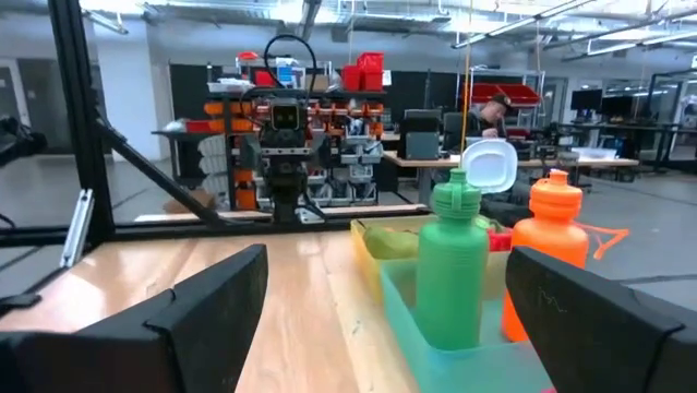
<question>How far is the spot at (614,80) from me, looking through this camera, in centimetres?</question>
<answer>About 524.7 centimetres</answer>
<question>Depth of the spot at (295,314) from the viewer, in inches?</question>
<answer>About 18.0 inches</answer>
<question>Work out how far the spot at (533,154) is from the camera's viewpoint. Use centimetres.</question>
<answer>About 251.3 centimetres</answer>
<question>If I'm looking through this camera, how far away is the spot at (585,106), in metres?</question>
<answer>About 4.814 metres</answer>
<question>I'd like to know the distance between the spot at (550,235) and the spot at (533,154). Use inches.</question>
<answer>About 96.9 inches</answer>
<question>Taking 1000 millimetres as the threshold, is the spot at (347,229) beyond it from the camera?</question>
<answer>No</answer>
